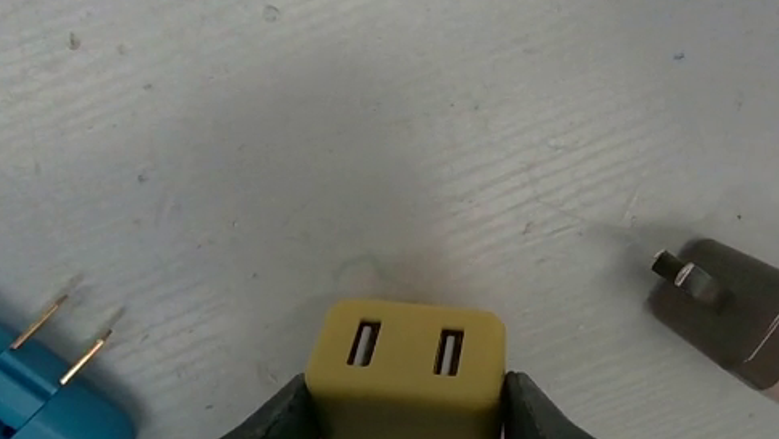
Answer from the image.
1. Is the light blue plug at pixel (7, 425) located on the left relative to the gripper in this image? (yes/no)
Yes.
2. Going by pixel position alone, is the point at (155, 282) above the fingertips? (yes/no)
Yes.
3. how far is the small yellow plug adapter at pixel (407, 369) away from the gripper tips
1.9cm.
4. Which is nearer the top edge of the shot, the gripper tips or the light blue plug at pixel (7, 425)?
The gripper tips.
